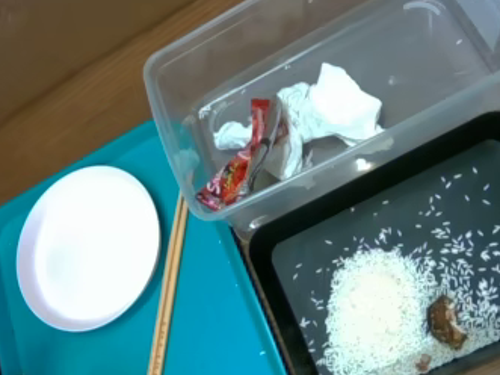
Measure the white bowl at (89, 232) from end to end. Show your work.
Real size: about 18.6 cm
Endpoints: (88, 168), (88, 328)
Size in the image = 328 - 168 = 160 px
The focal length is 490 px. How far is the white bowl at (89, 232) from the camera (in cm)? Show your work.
Distance from the camera = focal length * real size / size in the image = 490 * 18.6 / 160 = 57.0 cm
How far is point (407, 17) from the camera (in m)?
0.514
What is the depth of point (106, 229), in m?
0.562
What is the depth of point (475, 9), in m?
0.455
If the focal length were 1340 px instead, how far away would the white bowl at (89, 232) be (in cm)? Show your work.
Distance from the camera = focal length * real size / size in the image = 1340 * 18.6 / 160 = 155.8 cm
